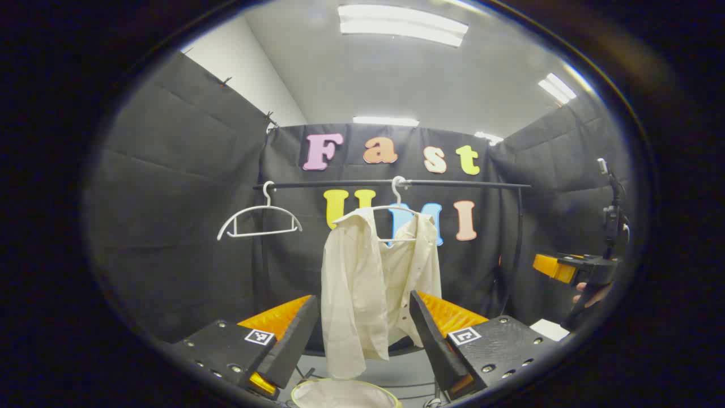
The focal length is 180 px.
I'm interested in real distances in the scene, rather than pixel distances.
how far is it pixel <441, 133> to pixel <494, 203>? 713 mm.
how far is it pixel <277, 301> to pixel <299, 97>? 2951 mm.
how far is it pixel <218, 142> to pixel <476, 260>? 2015 mm.
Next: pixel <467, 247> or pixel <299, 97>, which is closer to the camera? Pixel <467, 247>.
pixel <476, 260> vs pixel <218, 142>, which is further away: Pixel <476, 260>.
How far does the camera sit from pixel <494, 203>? 1083 mm.
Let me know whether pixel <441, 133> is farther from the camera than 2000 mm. No.
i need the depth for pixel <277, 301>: 1018 mm.
